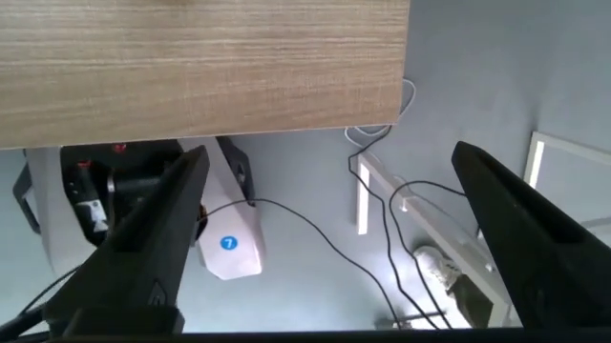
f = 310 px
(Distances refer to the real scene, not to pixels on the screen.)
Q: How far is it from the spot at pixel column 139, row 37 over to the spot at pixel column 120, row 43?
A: 13 mm
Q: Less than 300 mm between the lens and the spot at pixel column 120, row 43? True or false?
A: true
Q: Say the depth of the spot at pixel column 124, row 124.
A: 223 mm
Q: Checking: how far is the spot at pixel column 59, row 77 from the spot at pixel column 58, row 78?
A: 1 mm
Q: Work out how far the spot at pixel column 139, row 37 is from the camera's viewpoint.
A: 207 mm
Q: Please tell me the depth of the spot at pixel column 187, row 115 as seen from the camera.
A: 229 mm
